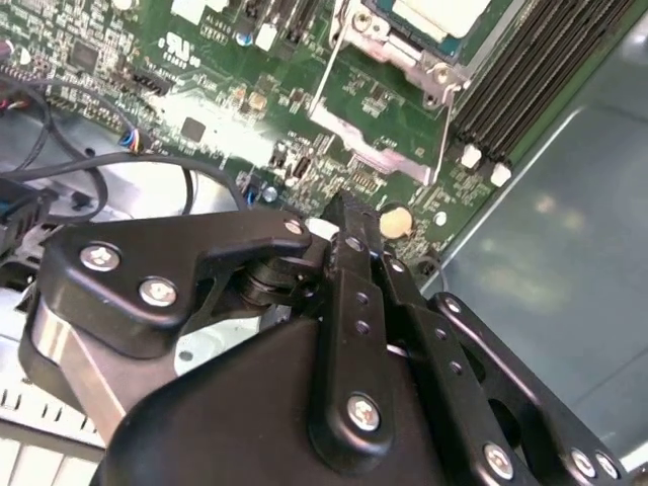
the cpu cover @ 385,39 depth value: 18 centimetres
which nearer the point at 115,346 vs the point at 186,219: the point at 115,346
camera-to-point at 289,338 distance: 8 centimetres
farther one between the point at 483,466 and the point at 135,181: the point at 135,181
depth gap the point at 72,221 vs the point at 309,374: 16 centimetres
